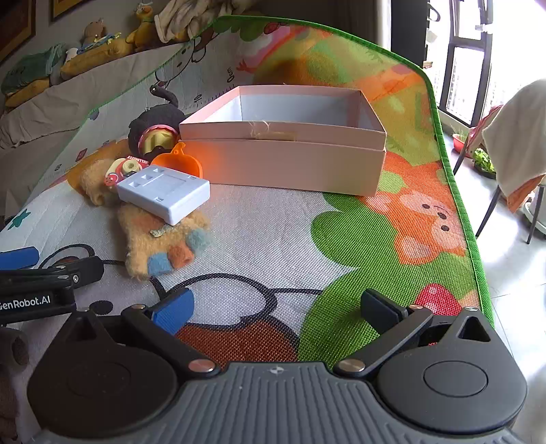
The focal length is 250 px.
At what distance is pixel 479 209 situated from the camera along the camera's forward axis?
1164 mm

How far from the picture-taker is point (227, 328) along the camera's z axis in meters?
0.134

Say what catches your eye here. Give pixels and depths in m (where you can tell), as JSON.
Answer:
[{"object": "fuzzy tan sock", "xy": [164, 243], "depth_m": 0.165}, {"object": "chair", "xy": [512, 164]}, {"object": "white plastic case", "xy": [164, 191], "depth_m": 0.182}, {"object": "mat", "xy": [392, 219], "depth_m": 0.209}, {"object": "open pink box", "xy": [283, 161], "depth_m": 0.222}, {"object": "orange scoop", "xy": [179, 162], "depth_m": 0.217}]

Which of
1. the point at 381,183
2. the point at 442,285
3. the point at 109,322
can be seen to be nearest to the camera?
the point at 109,322

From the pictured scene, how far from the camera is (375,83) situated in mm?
357

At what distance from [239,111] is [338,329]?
35.1 centimetres

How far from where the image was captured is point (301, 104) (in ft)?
1.162

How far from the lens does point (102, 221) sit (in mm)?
210

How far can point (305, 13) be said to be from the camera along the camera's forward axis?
80.9 cm

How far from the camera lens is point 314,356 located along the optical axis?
0.120 m

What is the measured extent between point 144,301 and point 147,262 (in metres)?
0.026

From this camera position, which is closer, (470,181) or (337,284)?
(337,284)

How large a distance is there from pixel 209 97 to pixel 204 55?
0.159 meters

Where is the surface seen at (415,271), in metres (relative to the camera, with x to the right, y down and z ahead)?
(0.100, 0.031, 0.163)

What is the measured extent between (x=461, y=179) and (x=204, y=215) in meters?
1.872

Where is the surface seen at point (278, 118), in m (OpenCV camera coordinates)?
(0.002, -0.172, 0.374)

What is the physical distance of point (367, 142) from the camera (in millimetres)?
196
